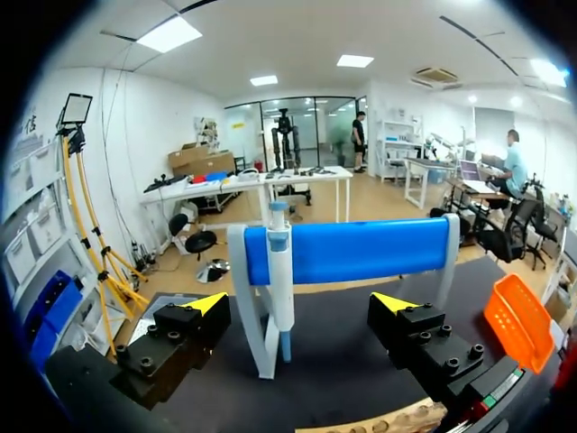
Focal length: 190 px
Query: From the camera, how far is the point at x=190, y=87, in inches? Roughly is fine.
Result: 108
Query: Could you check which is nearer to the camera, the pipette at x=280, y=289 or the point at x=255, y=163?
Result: pipette at x=280, y=289
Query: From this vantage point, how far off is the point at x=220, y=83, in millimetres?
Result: 3164
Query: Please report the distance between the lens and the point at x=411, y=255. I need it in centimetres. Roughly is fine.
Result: 21
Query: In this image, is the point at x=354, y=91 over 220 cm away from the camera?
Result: yes
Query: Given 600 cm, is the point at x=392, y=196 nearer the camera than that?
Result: yes
